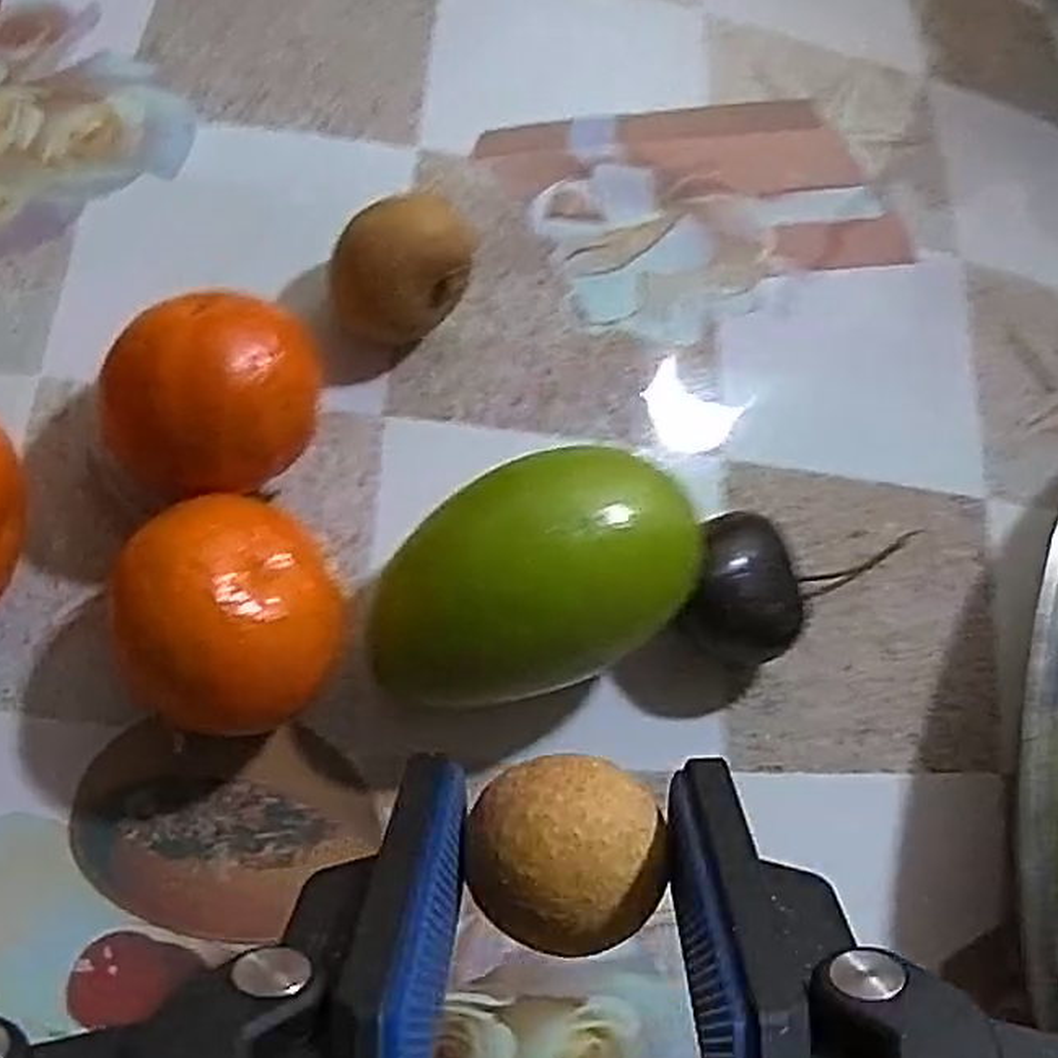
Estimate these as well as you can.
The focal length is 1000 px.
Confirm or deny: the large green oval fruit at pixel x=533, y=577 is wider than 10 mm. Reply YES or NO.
YES.
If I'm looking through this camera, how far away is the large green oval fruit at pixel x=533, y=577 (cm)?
I'd say 14.9 cm.
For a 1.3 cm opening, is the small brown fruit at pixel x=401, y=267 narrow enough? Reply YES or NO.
NO.
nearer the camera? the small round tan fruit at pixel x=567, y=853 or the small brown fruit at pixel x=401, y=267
Looks like the small round tan fruit.
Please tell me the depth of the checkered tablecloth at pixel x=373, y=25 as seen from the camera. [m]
The camera is 0.209 m from the checkered tablecloth at pixel x=373, y=25.
